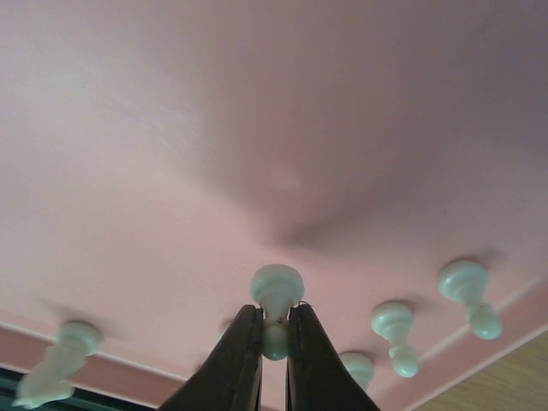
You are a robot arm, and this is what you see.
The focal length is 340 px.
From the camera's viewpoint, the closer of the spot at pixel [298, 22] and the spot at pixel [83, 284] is the spot at pixel [298, 22].
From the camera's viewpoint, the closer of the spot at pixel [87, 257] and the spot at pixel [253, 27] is the spot at pixel [253, 27].
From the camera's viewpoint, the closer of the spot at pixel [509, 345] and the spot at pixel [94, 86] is the spot at pixel [94, 86].
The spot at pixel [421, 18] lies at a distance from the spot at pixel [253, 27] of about 1.5 inches.
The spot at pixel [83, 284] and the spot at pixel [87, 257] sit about 0.6 inches from each other.
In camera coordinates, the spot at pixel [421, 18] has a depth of 2.9 inches.
